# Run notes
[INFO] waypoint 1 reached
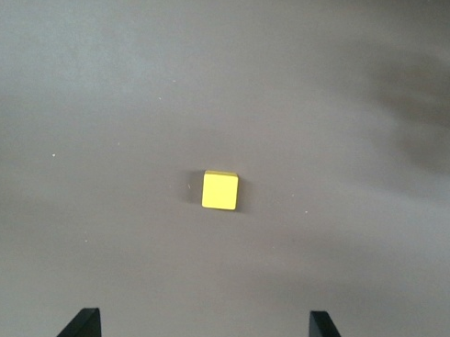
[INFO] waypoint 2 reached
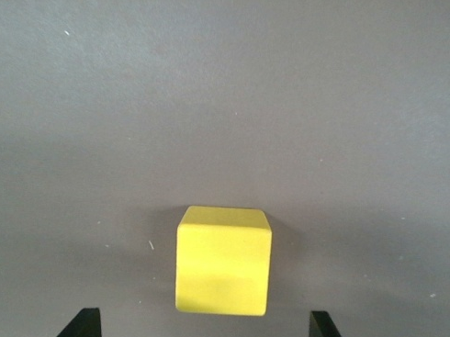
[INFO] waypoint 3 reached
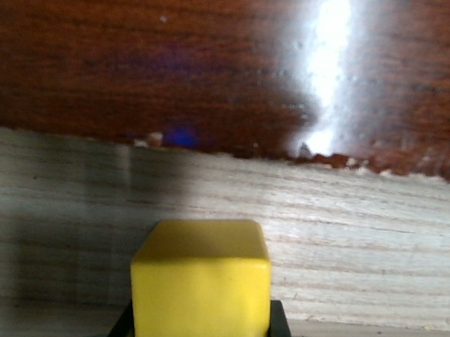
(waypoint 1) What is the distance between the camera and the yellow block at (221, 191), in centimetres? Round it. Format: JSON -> {"answer_cm": 52}
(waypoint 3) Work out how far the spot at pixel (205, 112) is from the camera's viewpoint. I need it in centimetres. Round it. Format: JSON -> {"answer_cm": 8}
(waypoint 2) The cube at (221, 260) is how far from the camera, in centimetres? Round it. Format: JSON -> {"answer_cm": 18}
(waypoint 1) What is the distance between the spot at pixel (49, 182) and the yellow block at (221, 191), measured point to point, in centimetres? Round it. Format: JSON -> {"answer_cm": 28}
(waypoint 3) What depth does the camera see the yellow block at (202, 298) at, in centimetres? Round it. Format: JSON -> {"answer_cm": 12}
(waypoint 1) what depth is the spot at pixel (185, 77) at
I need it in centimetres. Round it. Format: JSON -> {"answer_cm": 55}
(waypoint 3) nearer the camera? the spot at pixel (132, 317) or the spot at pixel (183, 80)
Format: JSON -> {"answer": "spot at pixel (183, 80)"}
